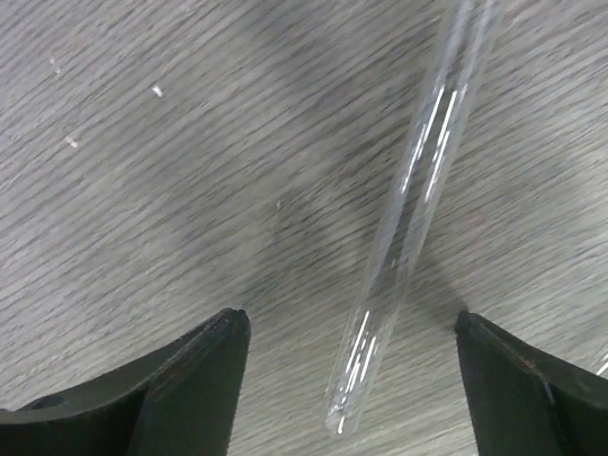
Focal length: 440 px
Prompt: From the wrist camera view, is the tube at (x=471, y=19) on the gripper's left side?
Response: No

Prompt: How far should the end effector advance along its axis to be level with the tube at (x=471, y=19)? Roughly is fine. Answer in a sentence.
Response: For the fingertips to be even with the tube at (x=471, y=19), the arm must advance 5 cm.

